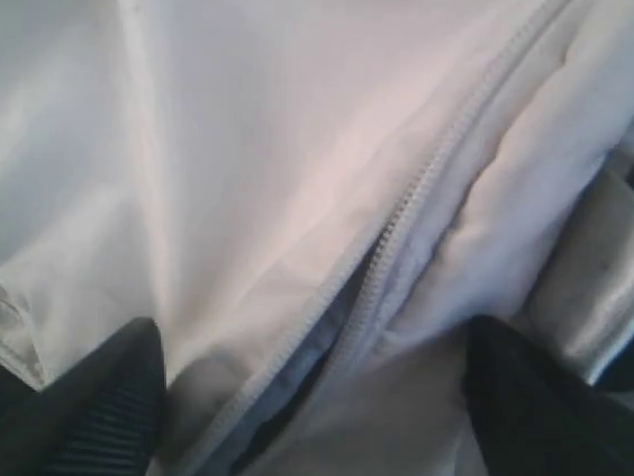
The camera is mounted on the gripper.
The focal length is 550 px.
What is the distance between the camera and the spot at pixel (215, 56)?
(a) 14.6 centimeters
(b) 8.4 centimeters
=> a
